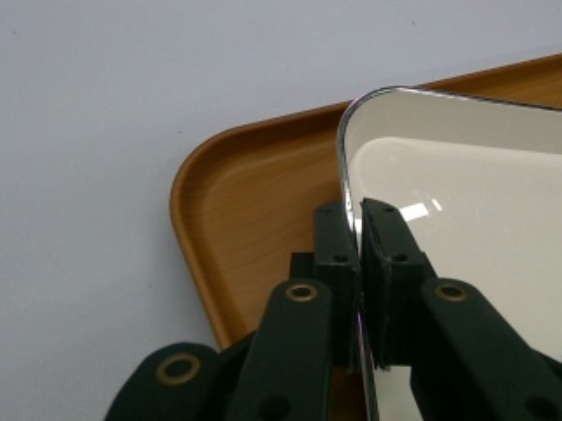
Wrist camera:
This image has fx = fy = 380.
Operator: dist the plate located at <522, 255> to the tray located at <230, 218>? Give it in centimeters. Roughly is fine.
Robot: 11
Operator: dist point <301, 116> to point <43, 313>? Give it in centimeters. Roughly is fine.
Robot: 11
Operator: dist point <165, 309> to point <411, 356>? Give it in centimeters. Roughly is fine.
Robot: 7
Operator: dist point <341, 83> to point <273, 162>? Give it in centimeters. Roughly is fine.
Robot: 7
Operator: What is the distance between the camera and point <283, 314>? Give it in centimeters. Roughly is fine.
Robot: 7
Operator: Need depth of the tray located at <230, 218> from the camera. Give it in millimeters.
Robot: 135
